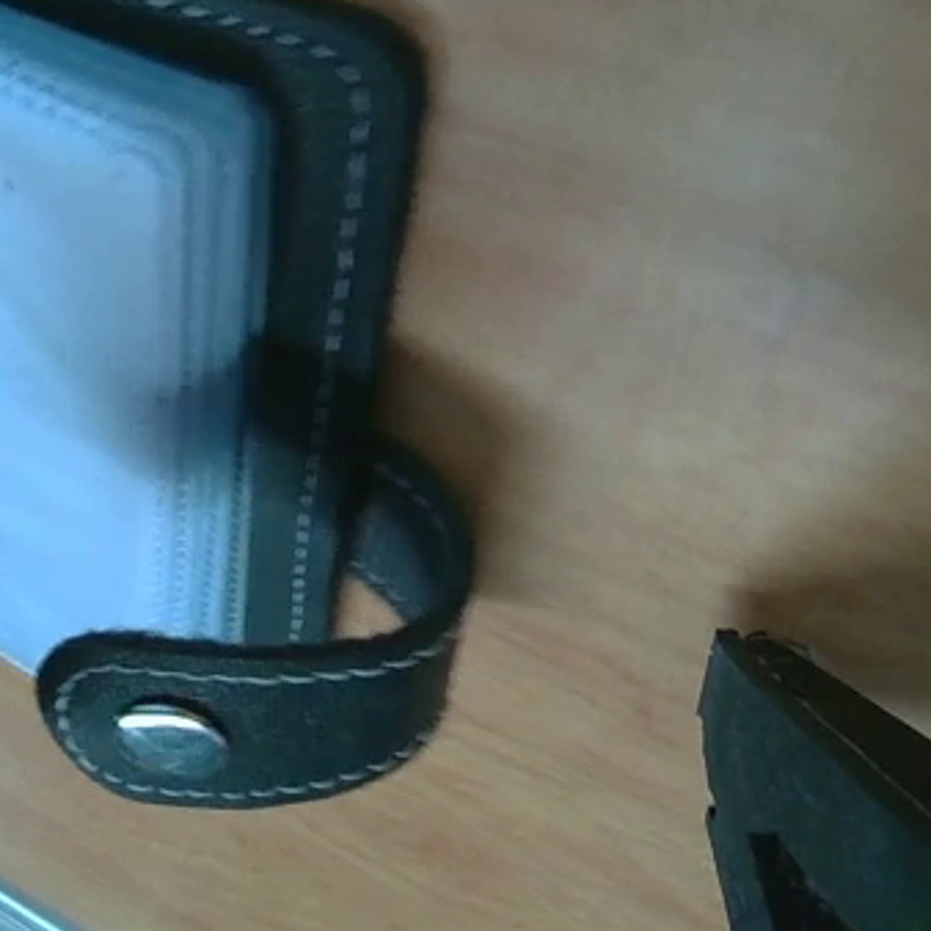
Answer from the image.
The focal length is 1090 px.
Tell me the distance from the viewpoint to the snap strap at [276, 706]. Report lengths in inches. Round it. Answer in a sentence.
From where the picture was taken, the snap strap at [276, 706] is about 4 in away.

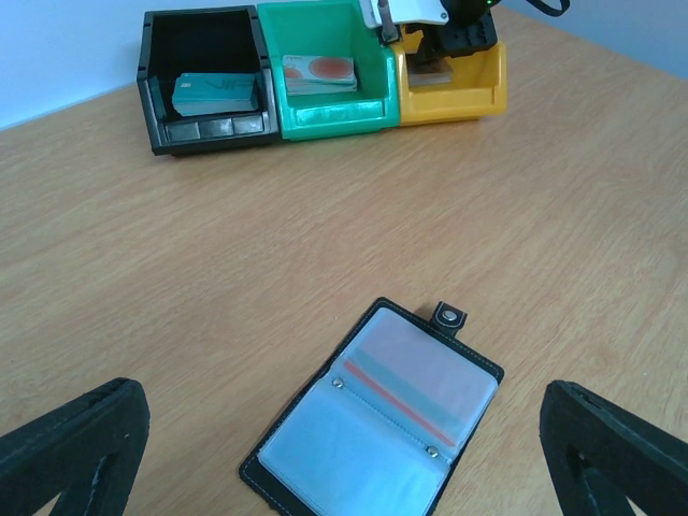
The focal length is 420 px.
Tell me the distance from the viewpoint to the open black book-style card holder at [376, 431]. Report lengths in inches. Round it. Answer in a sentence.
From where the picture was taken, the open black book-style card holder at [376, 431] is about 10 in away.

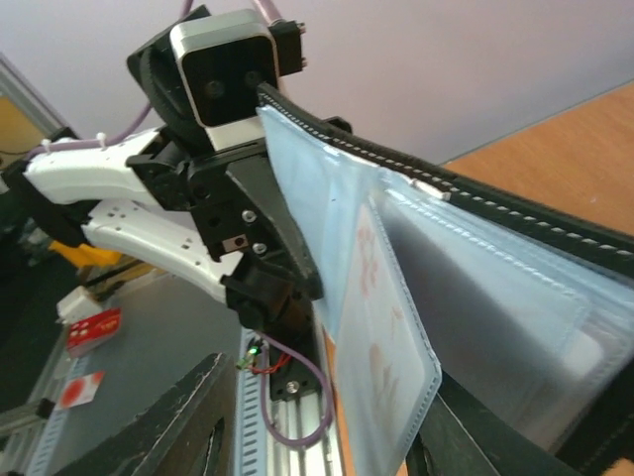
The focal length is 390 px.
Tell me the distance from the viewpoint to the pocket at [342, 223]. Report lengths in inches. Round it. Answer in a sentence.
From where the picture was taken, the pocket at [342, 223] is about 5 in away.

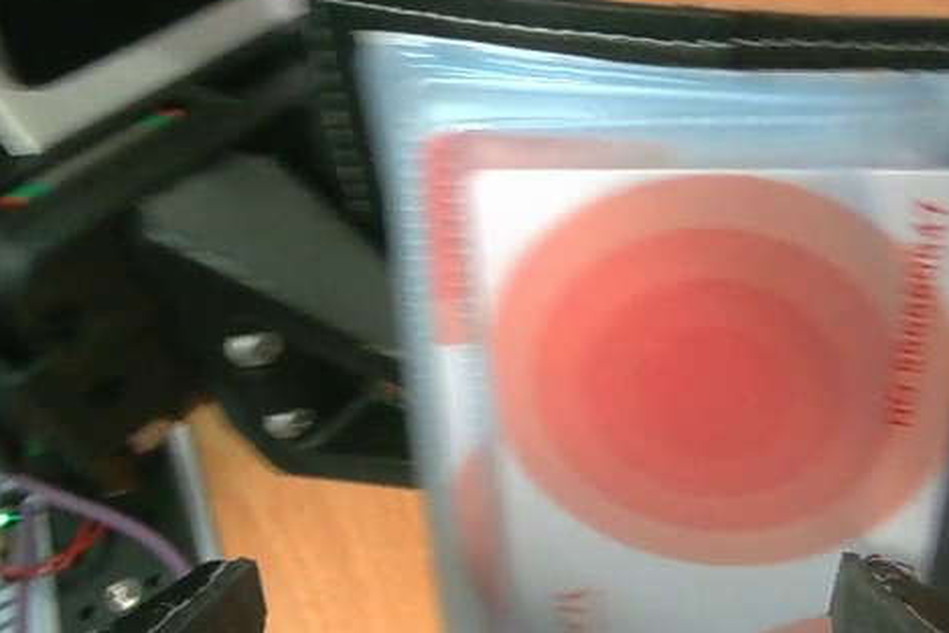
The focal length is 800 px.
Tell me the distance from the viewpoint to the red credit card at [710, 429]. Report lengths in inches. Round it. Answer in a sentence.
From where the picture was taken, the red credit card at [710, 429] is about 4 in away.

